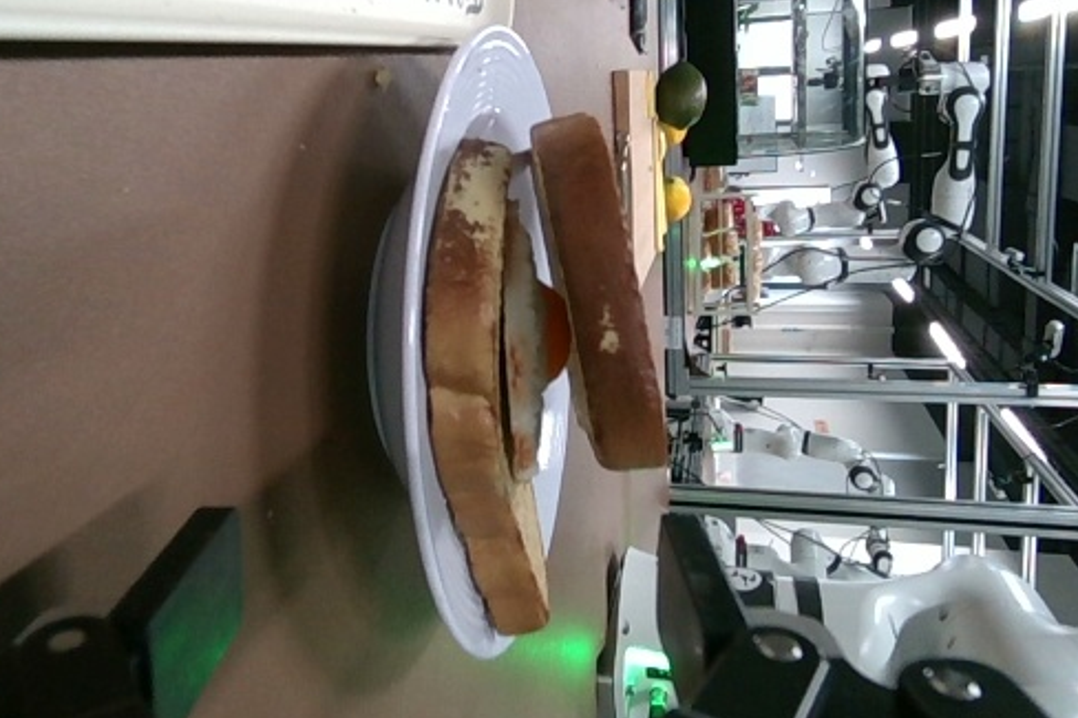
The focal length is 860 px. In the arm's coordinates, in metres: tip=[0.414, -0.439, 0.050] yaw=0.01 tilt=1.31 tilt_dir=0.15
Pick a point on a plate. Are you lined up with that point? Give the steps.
Plate: pixel (489, 93)
Where the gripper would land, going straight down: (188, 549)
Error right in the image ~ 0.128 m
Error up in the image ~ 0.122 m
Image right, in the arm's axes = (cos(yaw), sin(yaw)) = (cos(0.01), sin(0.01)) = (1.000, 0.010)
Image up, in the arm's axes = (-sin(yaw), cos(yaw)) = (-0.010, 1.000)
Move = error right * image right + error up * image up = 0.128 * (1.000, 0.010) + 0.122 * (-0.010, 1.000) = (0.127, 0.123) m
Goal = tip + move = (0.414, -0.439) + (0.127, 0.123) = (0.541, -0.316) m
Distance to move = sqrt(0.127**2 + 0.123**2) = 0.177 m
Lined up (within 0.02 m)? 0.177 >= 0.02, so no
